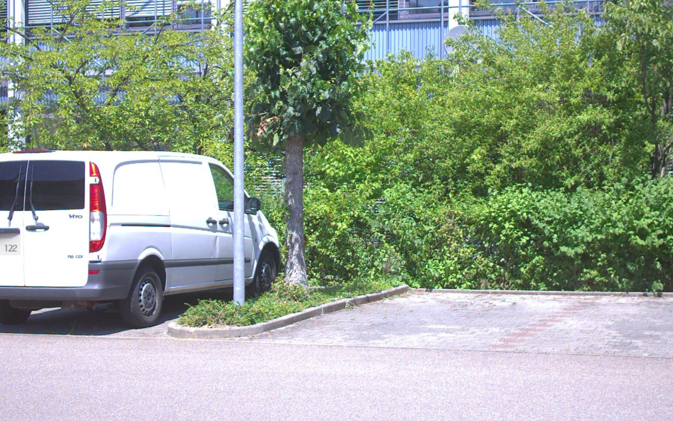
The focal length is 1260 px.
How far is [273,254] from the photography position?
16.3m

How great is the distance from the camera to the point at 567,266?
16.3 metres

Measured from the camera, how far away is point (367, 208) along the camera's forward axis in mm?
17382

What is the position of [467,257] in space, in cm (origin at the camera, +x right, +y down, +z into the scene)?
(174, 62, 1669)

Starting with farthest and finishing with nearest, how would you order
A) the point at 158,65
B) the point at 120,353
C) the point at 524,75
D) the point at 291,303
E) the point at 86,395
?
the point at 158,65 → the point at 524,75 → the point at 291,303 → the point at 120,353 → the point at 86,395

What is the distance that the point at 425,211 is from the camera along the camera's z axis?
56.9ft

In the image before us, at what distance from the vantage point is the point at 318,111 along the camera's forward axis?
14.1 metres

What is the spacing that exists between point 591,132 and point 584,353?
6.58 m

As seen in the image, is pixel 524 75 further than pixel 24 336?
Yes

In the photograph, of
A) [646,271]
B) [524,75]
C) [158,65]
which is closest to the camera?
[646,271]

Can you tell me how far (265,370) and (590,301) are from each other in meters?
6.19

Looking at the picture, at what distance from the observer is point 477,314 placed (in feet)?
46.0

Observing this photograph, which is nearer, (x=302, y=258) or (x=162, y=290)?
(x=162, y=290)

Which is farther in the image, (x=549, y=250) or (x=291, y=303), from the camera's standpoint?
(x=549, y=250)

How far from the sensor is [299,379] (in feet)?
33.0

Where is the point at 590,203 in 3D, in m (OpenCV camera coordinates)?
(3.26, -0.09, 16.09)

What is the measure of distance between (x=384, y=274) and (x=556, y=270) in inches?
94.8

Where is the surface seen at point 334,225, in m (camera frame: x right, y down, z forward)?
(-0.03, 0.20, 17.41)

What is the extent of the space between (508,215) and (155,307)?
5.34m

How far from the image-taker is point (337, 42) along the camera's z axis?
1409cm

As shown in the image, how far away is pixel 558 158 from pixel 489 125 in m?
1.54

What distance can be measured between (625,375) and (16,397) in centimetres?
470

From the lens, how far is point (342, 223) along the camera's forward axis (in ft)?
57.1
